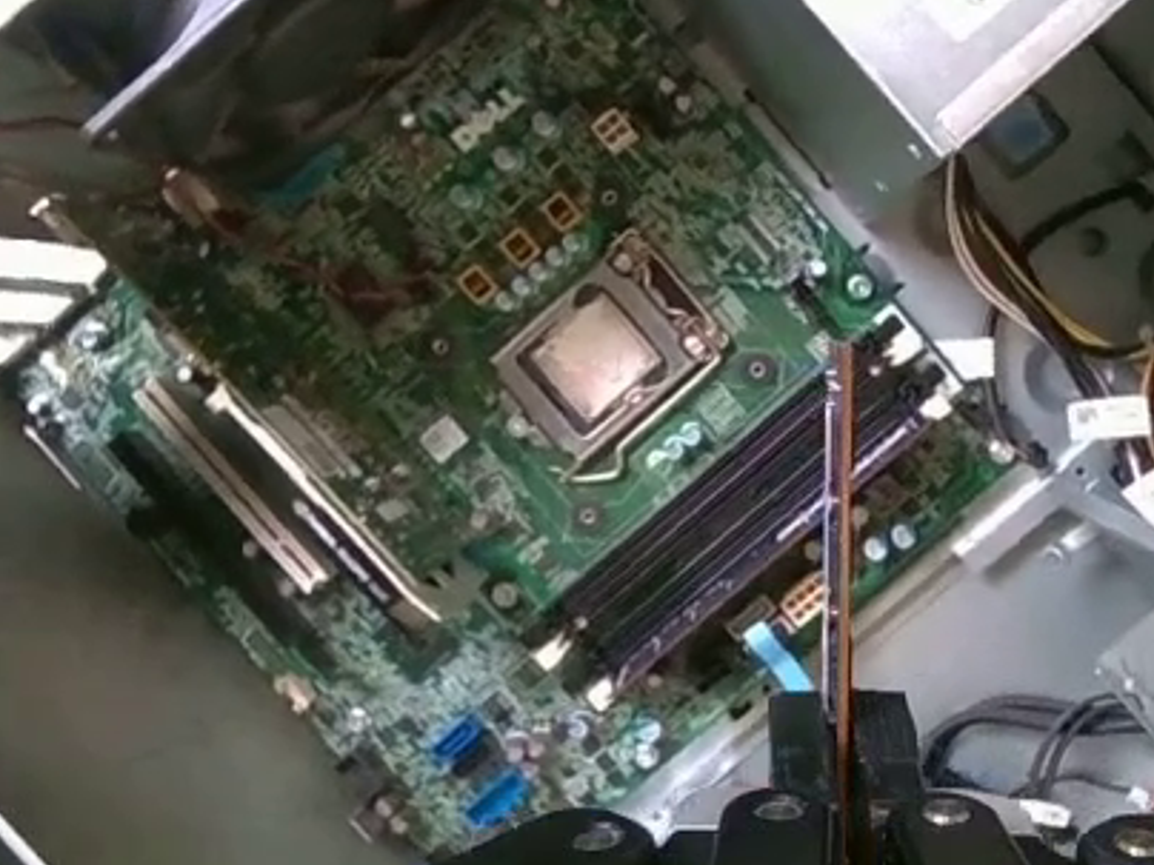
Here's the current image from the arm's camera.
### To pick up the CPU socket, how wide is it across? No need to be exact. Tell me briefly.
About 7 centimetres, judging by the image.

### Depth to the CPU socket, please. No need to be exact. Tell me briefly.
It's about 37 centimetres away.

